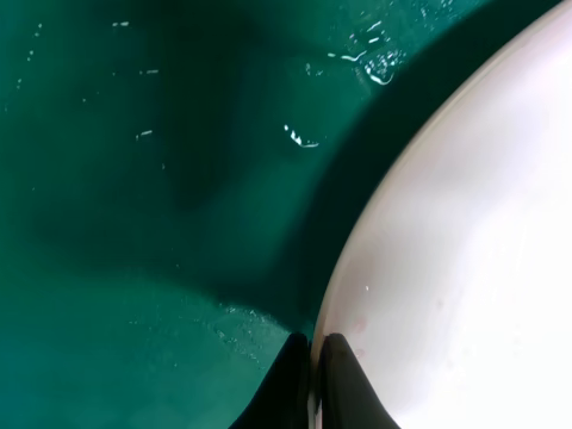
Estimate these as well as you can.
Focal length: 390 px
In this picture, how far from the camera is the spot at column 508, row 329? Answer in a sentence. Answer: The spot at column 508, row 329 lies at roughly 0.106 metres from the camera.
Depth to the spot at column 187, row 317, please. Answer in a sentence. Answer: The camera is separated from the spot at column 187, row 317 by 0.099 metres.
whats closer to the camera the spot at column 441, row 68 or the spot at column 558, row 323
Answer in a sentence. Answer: Between the spot at column 441, row 68 and the spot at column 558, row 323, the one that comes first in depth is the spot at column 441, row 68.
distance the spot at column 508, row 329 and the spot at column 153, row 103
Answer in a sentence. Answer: The real-world distance between the spot at column 508, row 329 and the spot at column 153, row 103 is approximately 0.109 metres.
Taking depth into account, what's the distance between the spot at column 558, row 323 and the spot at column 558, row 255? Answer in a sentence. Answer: The direct distance between the spot at column 558, row 323 and the spot at column 558, row 255 works out to 0.023 metres.
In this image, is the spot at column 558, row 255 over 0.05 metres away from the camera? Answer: yep
